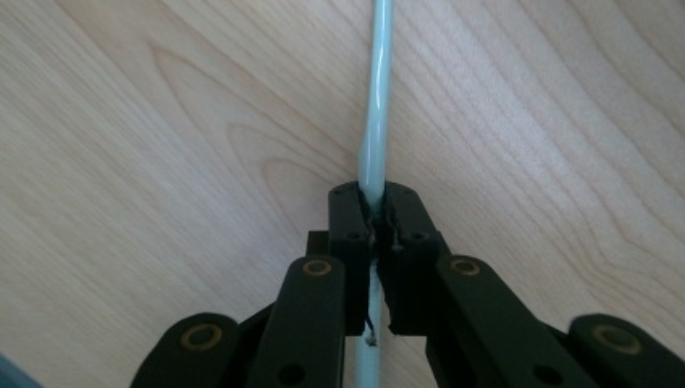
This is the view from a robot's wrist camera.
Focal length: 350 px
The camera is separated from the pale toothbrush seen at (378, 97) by 3.9 inches.
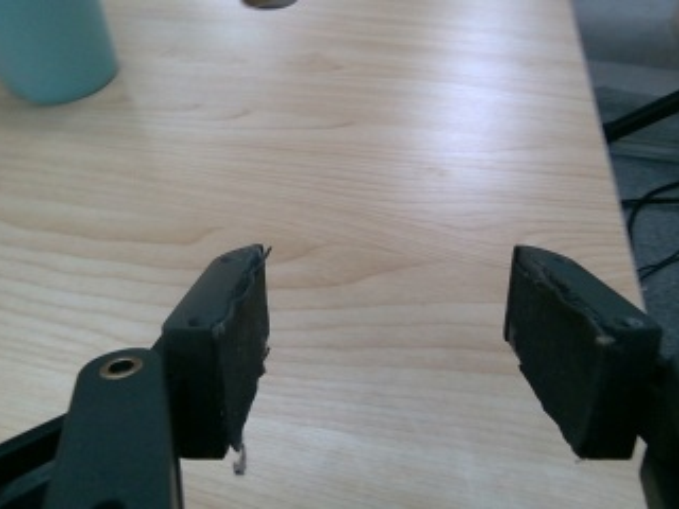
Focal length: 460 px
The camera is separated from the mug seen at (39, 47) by 10.5 inches.
